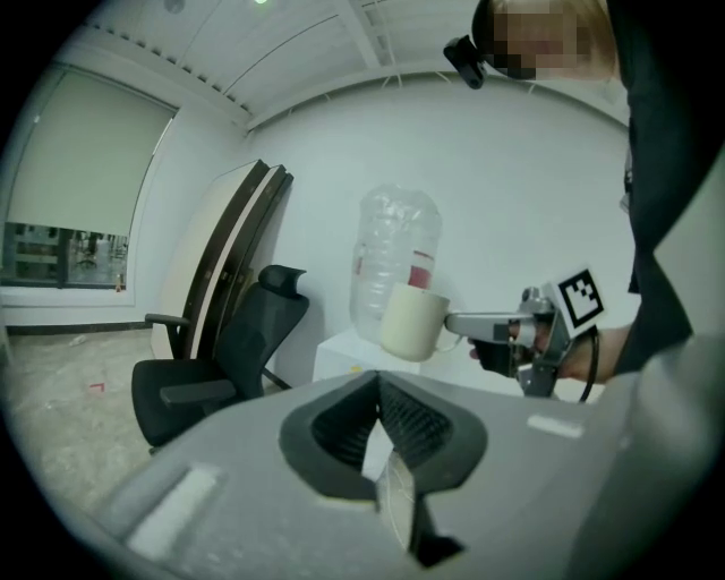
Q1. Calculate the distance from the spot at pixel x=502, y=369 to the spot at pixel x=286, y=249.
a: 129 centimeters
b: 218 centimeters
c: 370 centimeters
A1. a: 129 centimeters

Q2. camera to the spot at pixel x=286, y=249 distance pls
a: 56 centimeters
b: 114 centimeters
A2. b: 114 centimeters

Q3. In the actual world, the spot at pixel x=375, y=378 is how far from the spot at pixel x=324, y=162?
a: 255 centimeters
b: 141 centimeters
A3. b: 141 centimeters

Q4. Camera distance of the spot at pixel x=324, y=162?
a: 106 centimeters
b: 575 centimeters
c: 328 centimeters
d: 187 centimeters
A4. a: 106 centimeters

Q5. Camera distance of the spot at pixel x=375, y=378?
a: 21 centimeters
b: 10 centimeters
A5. b: 10 centimeters

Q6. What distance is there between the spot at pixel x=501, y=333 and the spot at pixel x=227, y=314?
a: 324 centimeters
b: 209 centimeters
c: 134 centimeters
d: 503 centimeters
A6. c: 134 centimeters

